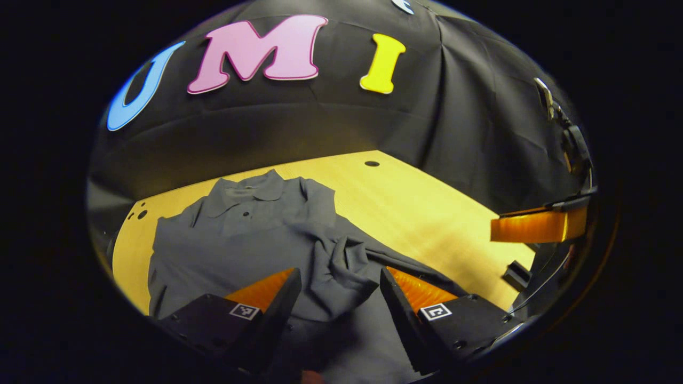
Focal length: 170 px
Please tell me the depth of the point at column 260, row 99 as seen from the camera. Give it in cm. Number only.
35.9
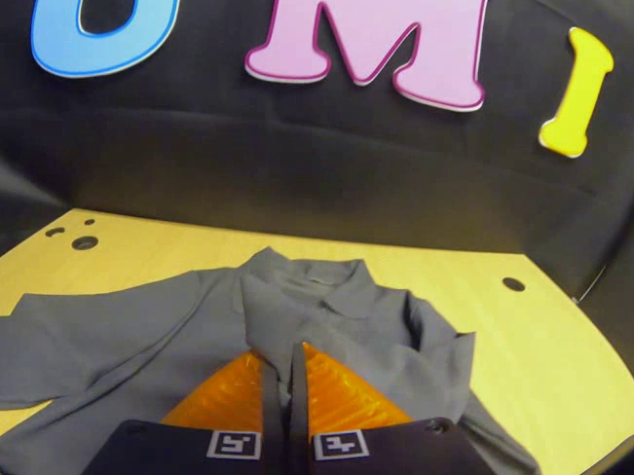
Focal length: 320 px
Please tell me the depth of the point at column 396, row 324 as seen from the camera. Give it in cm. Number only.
40.0
